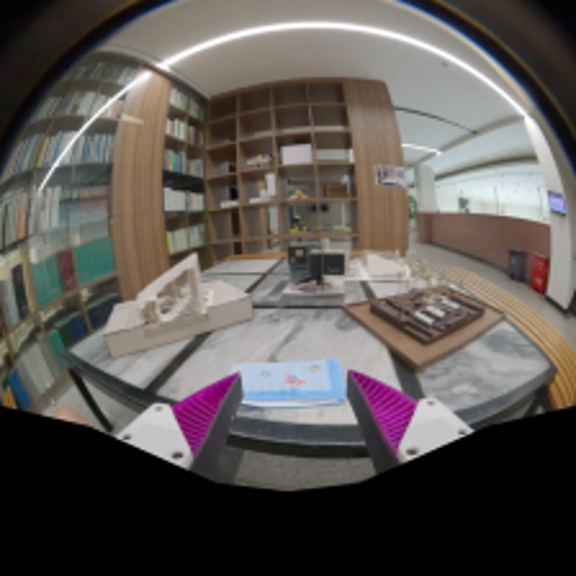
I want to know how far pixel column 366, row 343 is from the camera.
Roughly 60.1 centimeters.

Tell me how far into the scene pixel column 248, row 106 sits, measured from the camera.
Roughly 274.9 centimeters.

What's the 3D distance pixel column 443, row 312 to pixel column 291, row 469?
Roughly 94.7 centimeters.

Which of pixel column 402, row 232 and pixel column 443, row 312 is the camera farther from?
Pixel column 402, row 232.

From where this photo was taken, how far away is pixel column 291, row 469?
Roughly 80.3 centimeters.

